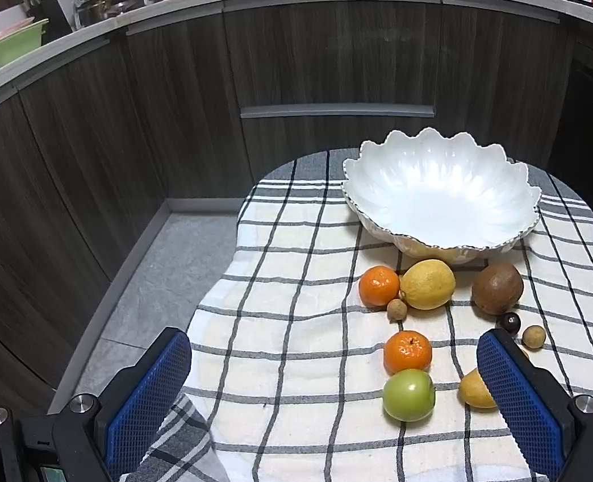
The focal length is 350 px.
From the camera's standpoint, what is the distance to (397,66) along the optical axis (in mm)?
845

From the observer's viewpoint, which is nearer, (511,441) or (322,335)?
(511,441)

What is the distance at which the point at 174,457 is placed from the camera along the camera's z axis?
243 millimetres

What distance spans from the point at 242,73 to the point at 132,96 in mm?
413

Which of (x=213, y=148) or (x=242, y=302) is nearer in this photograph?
(x=242, y=302)

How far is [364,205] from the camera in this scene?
0.483 metres

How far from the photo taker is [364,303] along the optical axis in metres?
0.386

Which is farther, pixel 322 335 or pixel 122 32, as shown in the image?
pixel 122 32

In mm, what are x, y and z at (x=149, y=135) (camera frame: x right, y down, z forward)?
(-531, -367, 1131)

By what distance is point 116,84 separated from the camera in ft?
3.069

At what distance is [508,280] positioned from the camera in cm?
32.7

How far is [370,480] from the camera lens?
0.242 metres

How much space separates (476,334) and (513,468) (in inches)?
6.16

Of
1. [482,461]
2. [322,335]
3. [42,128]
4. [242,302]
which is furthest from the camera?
[42,128]

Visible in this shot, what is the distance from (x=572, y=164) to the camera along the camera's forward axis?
73.5cm

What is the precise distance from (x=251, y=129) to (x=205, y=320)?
0.800 meters

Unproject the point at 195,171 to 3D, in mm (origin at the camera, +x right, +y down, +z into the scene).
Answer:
(-368, -246, 1214)

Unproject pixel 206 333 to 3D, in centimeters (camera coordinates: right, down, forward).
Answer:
(-10.4, 10.6, 38.2)

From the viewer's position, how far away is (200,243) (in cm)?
125.6

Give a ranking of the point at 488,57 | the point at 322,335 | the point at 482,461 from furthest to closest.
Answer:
the point at 488,57
the point at 322,335
the point at 482,461

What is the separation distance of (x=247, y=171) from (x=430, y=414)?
1.023m

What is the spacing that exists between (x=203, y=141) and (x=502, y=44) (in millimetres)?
978

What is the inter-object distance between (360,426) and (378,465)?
0.139 feet
